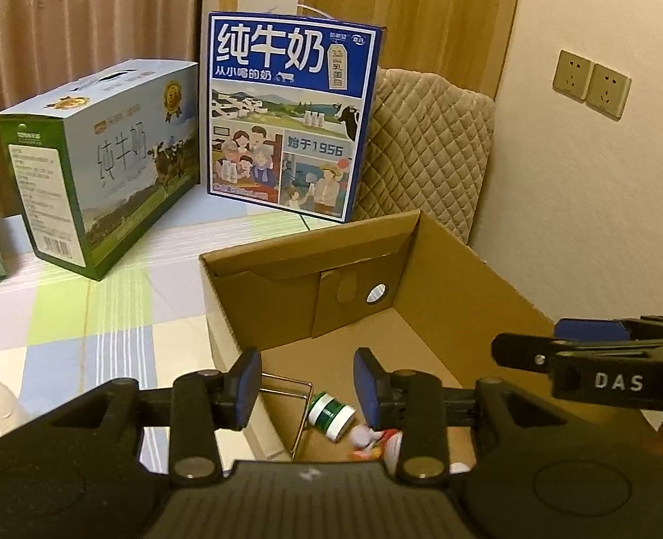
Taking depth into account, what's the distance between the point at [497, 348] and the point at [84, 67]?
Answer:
1.385 m.
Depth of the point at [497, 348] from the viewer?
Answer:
0.208 m.
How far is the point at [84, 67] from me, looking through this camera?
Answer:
0.975 m.
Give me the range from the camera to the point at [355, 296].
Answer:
0.393 m.
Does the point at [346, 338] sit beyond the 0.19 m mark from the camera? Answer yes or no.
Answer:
Yes.
